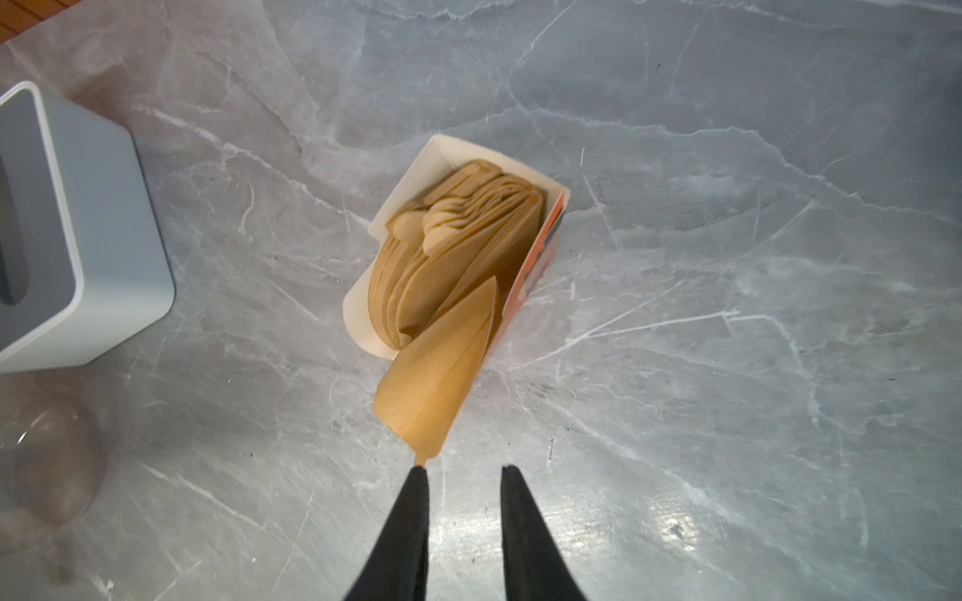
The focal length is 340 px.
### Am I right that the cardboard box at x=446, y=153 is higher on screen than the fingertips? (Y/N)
Y

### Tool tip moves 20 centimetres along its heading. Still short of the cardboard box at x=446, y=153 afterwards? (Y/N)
N

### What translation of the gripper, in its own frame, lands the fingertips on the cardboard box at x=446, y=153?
left 0.7 centimetres, up 7.4 centimetres and forward 7.1 centimetres

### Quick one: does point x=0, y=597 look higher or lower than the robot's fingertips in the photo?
lower

